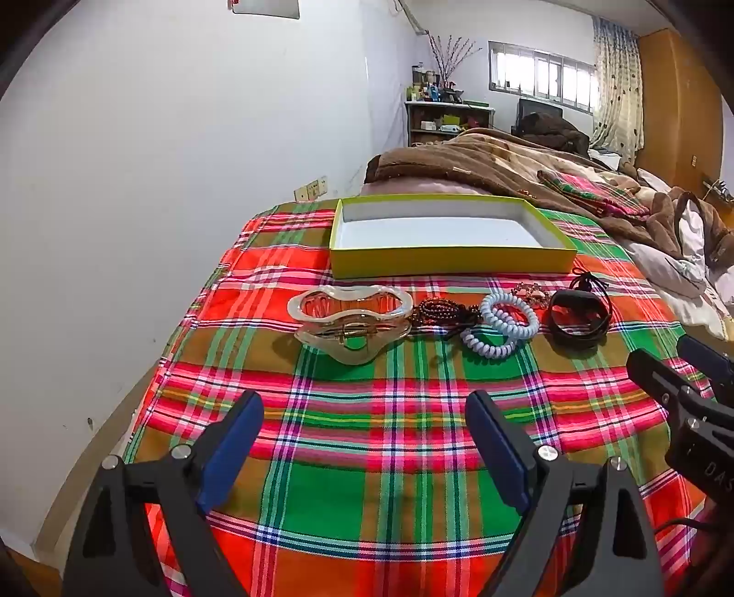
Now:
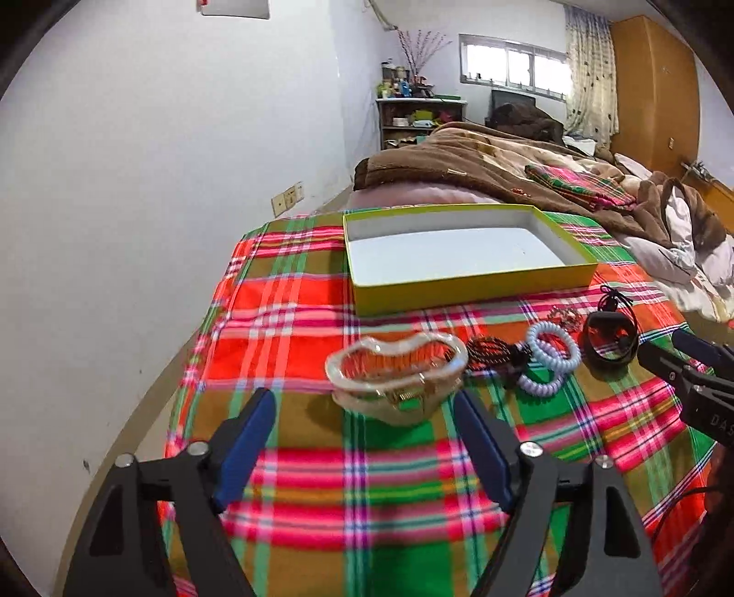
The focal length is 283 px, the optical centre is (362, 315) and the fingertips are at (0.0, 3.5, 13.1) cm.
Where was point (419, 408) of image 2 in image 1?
[364, 349]
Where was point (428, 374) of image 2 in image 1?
[370, 314]
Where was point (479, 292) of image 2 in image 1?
[449, 266]
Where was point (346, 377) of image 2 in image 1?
[304, 313]
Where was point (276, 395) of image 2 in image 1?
[251, 330]
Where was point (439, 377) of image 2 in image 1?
[379, 319]
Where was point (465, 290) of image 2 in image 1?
[435, 262]
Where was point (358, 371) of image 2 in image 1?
[316, 312]
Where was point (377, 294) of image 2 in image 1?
[351, 258]
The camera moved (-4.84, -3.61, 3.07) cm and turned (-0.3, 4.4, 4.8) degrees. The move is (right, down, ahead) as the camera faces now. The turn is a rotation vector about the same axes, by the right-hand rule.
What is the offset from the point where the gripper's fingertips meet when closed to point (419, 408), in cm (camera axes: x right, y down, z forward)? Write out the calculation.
Same point in image 1: (364, 349)
Lens distortion: small
With the camera's turn undone = (364, 349) rotated by (0.3, -4.4, -4.8) degrees = (345, 348)
Parallax in x = 345 − 419 = -74 px
Pixels from centre = 345 − 362 = -17 px
Depth = (focal length × move right − pixels from centre × move ahead) ÷ parallax = (283 × (-4.84) − (-17) × 3.07) ÷ (-74) = (-1369.72 − (-52.19)) ÷ (-74) = -1317.53 ÷ (-74) = 17.8 cm
Right of the camera ≈ 3.8 cm
Down from the camera ≈ 6.2 cm
From the fingertips = (right, down, depth) − fingertips = (3.8, 6.2, 17.8) − (0.0, 3.5, 13.1) = (3.8, 2.7, 4.7) cm
Between the fingers? no
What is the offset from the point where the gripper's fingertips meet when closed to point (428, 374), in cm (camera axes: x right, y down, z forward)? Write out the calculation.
Same point in image 1: (370, 314)
Lens distortion: small
With the camera's turn undone = (370, 314) rotated by (0.3, -4.4, -4.8) degrees = (348, 313)
Parallax in x = 348 − 428 = -80 px
Pixels from centre = 348 − 362 = -14 px
Depth = (focal length × move right − pixels from centre × move ahead) ÷ parallax = (283 × (-4.84) − (-14) × 3.07) ÷ (-80) = (-1369.72 − (-42.98)) ÷ (-80) = -1326.74 ÷ (-80) = 16.6 cm
Right of the camera = (x − centre x) × depth ÷ focal length = (428 − 362) × 16.6 ÷ 283 = 3.9 cm
Down from the camera = (y − centre y) × depth ÷ focal length = (374 − 315) × 16.6 ÷ 283 = 3.5 cm
From the fingertips = (right, down, depth) − fingertips = (3.9, 3.5, 16.6) − (0.0, 3.5, 13.1) = (3.9, 0.0, 3.5) cm
Between the fingers? no
